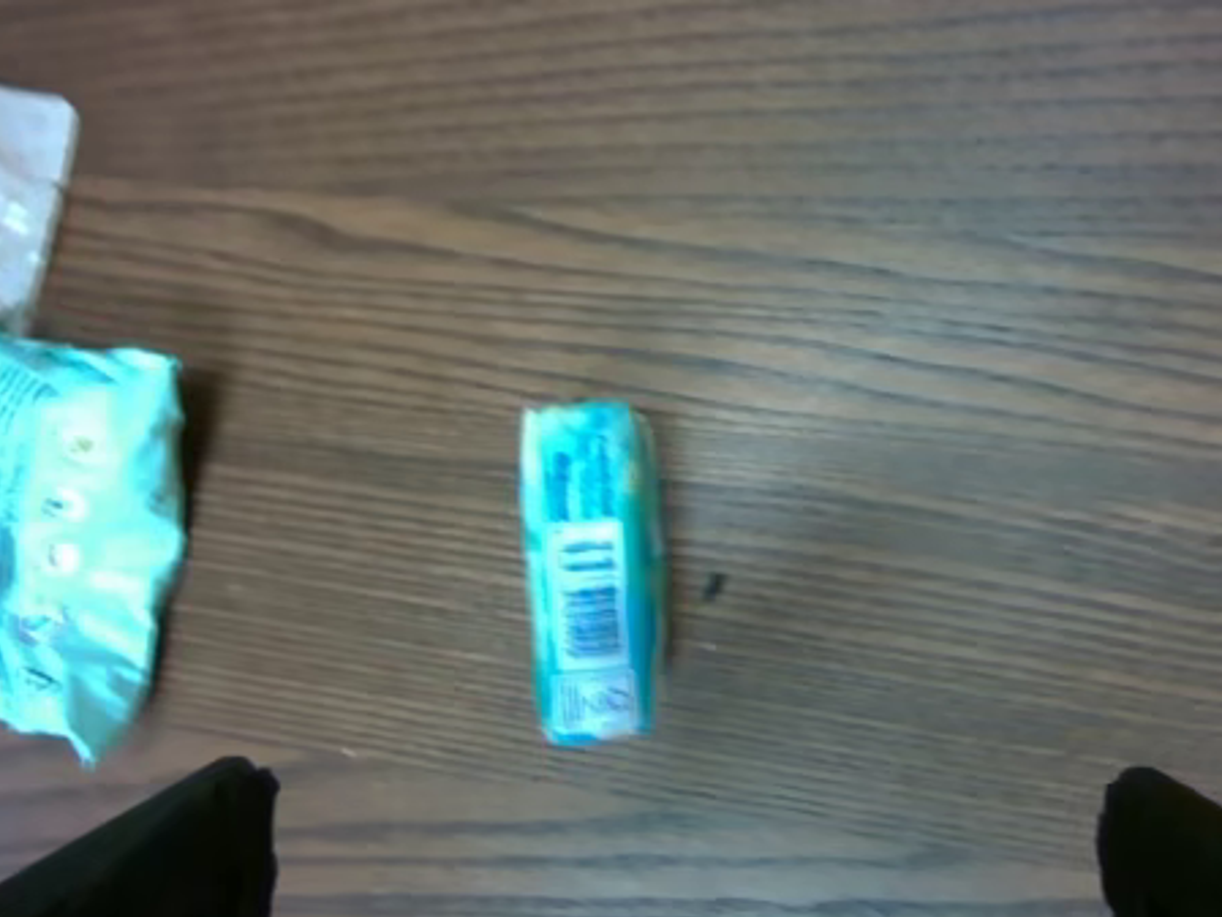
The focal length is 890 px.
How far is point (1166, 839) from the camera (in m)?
0.082
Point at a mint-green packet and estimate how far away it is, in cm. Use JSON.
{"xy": [591, 485], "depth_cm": 19.3}
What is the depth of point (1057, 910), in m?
0.228
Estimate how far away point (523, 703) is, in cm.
24.9
